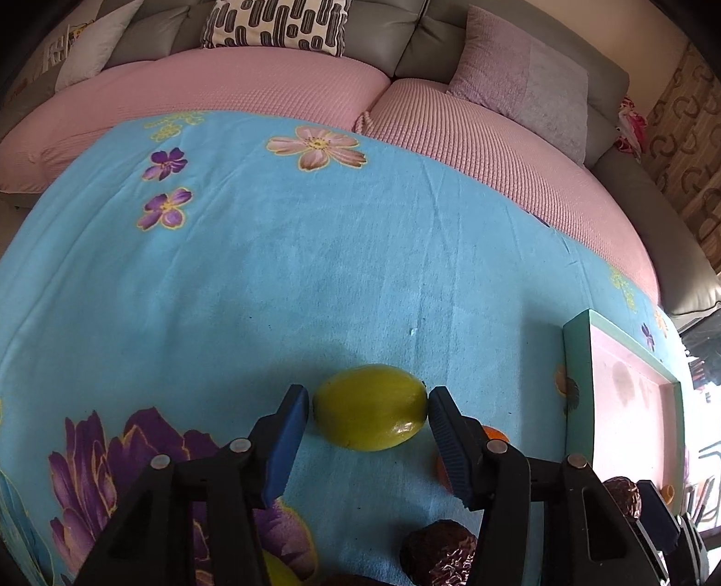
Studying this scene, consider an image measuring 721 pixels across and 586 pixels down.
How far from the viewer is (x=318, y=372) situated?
0.441 feet

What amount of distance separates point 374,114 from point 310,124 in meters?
0.186

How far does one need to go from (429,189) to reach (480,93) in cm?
48.2

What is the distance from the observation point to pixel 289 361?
13.3 centimetres

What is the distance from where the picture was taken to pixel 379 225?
7.68 inches

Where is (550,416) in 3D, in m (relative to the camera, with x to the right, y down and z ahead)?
(0.132, 0.083, 0.150)

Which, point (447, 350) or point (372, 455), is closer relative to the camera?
point (372, 455)

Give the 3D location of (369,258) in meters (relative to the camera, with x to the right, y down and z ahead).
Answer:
(0.005, -0.022, 0.178)

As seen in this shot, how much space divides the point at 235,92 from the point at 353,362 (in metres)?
0.403

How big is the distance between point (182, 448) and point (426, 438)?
120mm

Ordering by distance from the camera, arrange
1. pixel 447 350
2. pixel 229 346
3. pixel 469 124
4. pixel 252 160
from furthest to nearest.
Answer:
pixel 469 124
pixel 252 160
pixel 447 350
pixel 229 346

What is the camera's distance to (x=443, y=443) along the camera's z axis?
0.089 metres

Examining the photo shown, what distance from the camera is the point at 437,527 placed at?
0.286ft

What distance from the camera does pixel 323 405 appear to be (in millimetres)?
108

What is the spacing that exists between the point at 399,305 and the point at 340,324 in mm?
38

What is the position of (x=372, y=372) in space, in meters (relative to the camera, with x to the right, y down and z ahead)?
(0.005, 0.032, 0.112)

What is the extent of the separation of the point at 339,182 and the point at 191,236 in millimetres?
116

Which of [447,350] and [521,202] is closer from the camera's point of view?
[447,350]

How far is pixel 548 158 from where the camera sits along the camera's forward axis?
424 mm

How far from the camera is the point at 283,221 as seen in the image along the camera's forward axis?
176 millimetres

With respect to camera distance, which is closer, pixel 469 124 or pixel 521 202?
pixel 521 202

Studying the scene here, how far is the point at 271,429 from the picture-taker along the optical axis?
3.22 inches

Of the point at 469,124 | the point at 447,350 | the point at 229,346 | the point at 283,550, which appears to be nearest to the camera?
the point at 283,550
